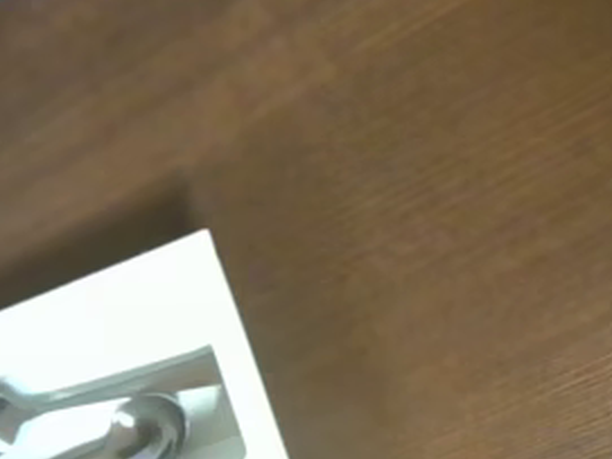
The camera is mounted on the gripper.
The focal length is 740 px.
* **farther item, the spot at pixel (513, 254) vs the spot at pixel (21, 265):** The spot at pixel (21, 265).
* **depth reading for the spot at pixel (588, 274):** 36.2 centimeters.
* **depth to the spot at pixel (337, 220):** 41.1 centimeters.
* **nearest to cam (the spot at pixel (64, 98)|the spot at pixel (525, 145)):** The spot at pixel (525, 145).
